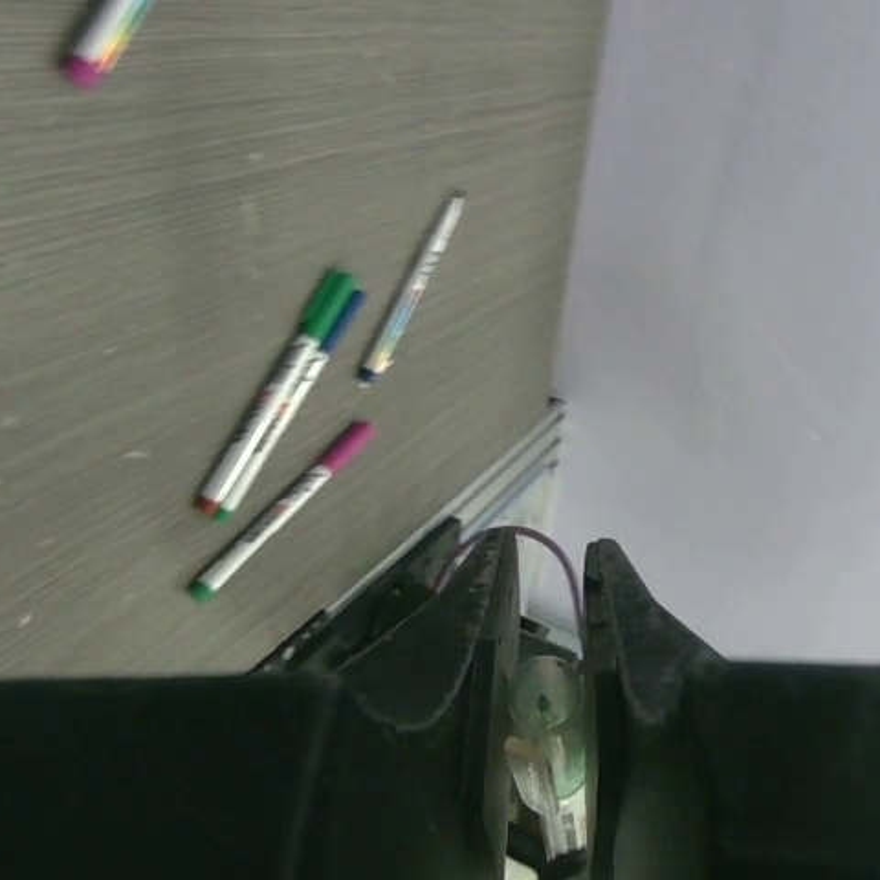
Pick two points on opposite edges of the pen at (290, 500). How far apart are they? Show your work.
Real span ≈ 13.9 cm
Endpoints: (193, 598), (368, 423)
Span in the image = sqrt((368 - 193)^2 + (598 - 423)^2) = 247 px
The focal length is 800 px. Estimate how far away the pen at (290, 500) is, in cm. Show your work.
Distance from the camera = focal length * real span / span in the image = 800 * 13.9 / 247 = 45.0 cm
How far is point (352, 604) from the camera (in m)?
0.548
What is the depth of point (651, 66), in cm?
62.4
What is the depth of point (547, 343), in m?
0.719
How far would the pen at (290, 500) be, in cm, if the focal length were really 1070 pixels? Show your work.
Distance from the camera = focal length * real span / span in the image = 1070 * 13.9 / 247 = 60.2 cm
